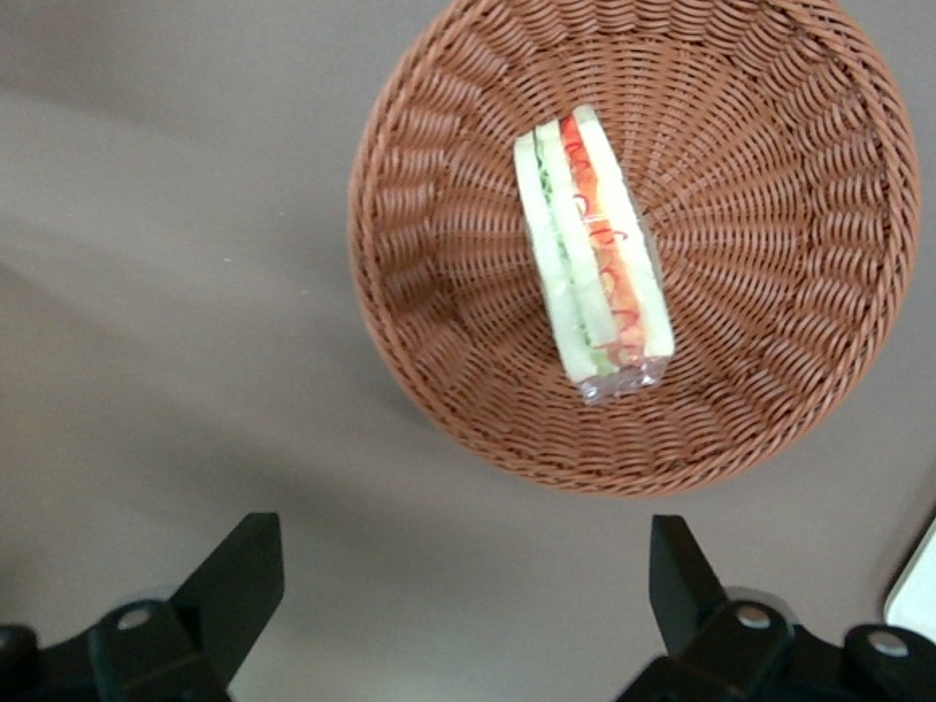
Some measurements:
Question: Gripper should back off from the sandwich. Down or up in the image?
Answer: down

Question: Is a 12 centimeters forward movement of the gripper going to undershoot the round reddish-brown basket at (465, 396) with the fingertips?
Answer: yes

Question: I need the image direction: is the sandwich up or down from the round reddish-brown basket at (465, 396) in this shot?
Answer: up

Question: Gripper needs to line up with the round reddish-brown basket at (465, 396). Right or left?
Answer: left

Question: Is the sandwich left or right of the fingertips from this viewpoint?
Answer: right

Question: Does a 8 centimeters forward stroke of the gripper carry the fingertips past the sandwich?
Answer: no

